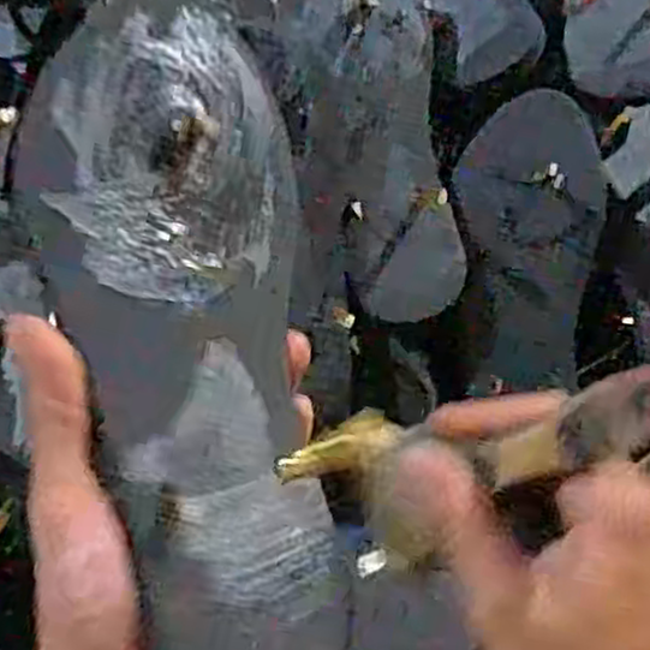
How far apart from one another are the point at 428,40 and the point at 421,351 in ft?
0.61

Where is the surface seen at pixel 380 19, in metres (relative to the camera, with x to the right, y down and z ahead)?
(0.033, -0.179, 0.541)

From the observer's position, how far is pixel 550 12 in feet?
1.86

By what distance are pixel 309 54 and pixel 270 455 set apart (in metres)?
0.27

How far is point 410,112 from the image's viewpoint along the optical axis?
1.774 feet

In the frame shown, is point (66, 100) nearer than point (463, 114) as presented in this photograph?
Yes

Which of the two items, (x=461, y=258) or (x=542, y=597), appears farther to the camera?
(x=461, y=258)

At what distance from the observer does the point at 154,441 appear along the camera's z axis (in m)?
0.31

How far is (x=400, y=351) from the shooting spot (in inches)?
20.85

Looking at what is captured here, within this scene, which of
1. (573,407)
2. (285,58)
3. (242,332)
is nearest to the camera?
(573,407)

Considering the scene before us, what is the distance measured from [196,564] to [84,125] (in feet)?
0.50

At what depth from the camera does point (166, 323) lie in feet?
1.07

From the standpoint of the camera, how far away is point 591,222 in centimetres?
54.6

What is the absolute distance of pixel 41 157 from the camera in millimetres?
324

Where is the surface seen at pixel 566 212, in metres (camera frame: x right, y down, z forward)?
(0.146, -0.068, 0.547)

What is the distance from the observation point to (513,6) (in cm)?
57.1

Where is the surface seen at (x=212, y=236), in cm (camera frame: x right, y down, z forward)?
(-4.0, -3.2, 34.3)

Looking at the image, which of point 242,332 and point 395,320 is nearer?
point 242,332

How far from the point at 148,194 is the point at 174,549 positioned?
0.12 meters

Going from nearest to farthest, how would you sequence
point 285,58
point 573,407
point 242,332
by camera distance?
point 573,407, point 242,332, point 285,58

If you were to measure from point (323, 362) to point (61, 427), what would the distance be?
230 mm

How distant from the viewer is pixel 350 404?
0.52 metres

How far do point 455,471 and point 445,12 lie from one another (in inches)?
13.35
